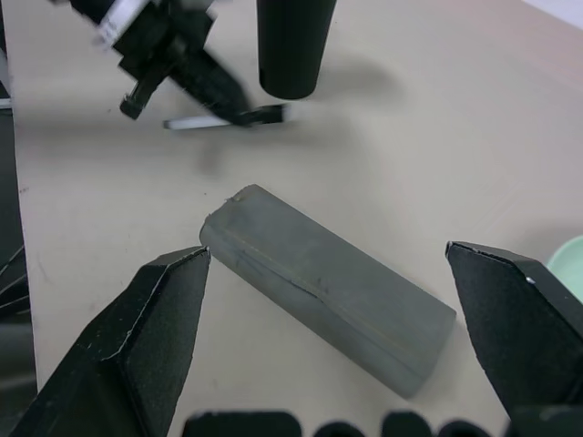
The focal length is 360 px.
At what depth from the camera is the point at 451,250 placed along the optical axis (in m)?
0.101

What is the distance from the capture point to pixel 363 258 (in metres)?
0.219

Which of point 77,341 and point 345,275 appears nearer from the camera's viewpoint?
point 77,341

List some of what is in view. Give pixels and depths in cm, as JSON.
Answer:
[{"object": "closed case", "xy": [329, 288], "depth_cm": 20.8}]

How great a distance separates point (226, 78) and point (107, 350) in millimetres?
233

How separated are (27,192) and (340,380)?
9.80 inches

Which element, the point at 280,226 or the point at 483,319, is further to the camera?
the point at 280,226

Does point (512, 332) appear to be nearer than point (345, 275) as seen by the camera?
Yes

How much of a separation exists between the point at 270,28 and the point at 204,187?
0.489 ft

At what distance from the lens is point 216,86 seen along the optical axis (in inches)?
9.97

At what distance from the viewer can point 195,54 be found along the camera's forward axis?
232 millimetres

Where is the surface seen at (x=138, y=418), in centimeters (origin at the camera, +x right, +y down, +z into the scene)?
(-2.6, 3.5, 6.3)

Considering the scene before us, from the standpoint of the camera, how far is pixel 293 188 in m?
0.271

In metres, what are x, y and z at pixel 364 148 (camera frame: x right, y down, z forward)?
(0.067, -0.061, 0.309)

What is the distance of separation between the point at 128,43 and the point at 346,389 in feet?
0.769

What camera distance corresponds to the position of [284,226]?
0.234 metres

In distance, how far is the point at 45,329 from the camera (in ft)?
0.656

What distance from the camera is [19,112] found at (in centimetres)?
30.6
